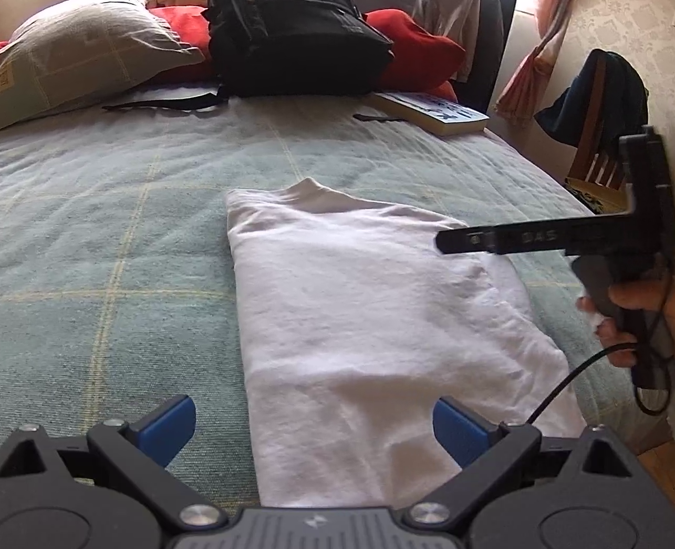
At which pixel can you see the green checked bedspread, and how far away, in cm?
[82,247], 26.6 cm

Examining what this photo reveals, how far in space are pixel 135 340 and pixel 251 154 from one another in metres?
0.300

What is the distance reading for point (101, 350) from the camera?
7.84 inches

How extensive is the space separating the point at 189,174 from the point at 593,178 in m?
1.403

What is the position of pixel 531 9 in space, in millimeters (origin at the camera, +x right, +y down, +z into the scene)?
(1103, -1507, 1623)

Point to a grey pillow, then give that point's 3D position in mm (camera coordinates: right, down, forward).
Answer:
(78, 52), at (-462, -421, 513)

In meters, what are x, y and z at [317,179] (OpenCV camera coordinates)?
(-0.021, -0.104, 0.419)

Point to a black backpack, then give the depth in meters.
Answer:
(294, 26), 0.582 meters

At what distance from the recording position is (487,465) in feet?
0.232

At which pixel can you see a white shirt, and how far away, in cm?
(371, 321), 24.2 cm

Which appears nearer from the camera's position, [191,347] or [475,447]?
[475,447]

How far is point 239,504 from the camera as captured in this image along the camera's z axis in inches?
6.13

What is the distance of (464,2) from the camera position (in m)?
1.567

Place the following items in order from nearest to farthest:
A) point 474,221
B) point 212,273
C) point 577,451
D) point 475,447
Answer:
point 577,451 < point 475,447 < point 212,273 < point 474,221

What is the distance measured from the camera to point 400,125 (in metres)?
0.682

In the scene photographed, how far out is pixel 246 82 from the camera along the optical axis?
63.6cm

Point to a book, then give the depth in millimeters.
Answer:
(439, 110), 787 millimeters

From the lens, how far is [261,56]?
58.4 centimetres

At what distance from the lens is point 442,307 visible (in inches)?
10.54

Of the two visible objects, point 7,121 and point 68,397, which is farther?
point 7,121

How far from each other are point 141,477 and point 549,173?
6.698ft

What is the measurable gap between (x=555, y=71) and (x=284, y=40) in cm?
172.3
